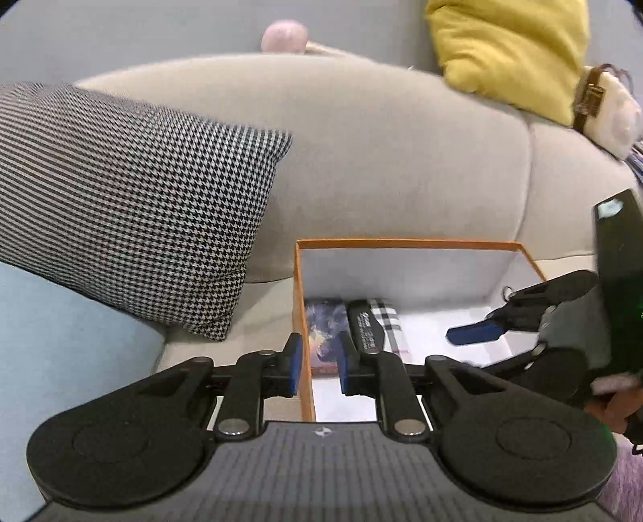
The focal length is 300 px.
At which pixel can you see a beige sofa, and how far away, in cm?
(382, 161), 38.6 cm
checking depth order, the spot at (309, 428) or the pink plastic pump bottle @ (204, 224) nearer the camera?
This photo doesn't show any pink plastic pump bottle.
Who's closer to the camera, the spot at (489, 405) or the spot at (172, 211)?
The spot at (489, 405) is nearer.
